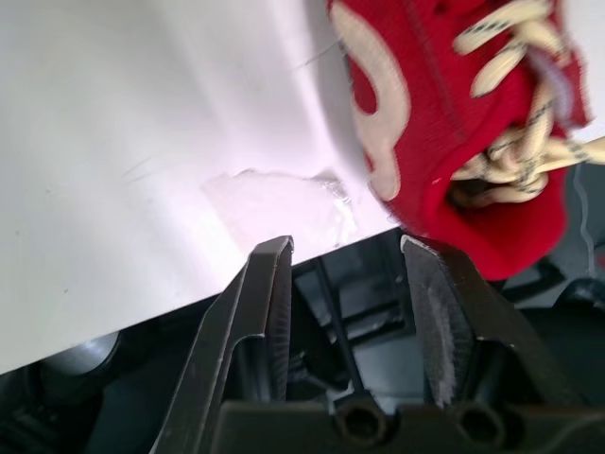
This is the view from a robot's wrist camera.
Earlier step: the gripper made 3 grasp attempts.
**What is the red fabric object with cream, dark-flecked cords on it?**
A shoe

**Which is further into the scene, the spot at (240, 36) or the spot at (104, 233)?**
spot at (104, 233)

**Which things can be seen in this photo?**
A red shoe with cream laces, a white tabletop, and two dark gripper fingers are in view.

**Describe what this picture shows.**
A dark two-fingered gripper is near the edge of a white surface where a red shoe with cream laces sits.

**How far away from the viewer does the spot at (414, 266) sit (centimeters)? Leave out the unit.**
10.5

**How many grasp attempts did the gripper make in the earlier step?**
3 attempts

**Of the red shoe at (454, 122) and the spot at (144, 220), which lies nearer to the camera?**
red shoe at (454, 122)

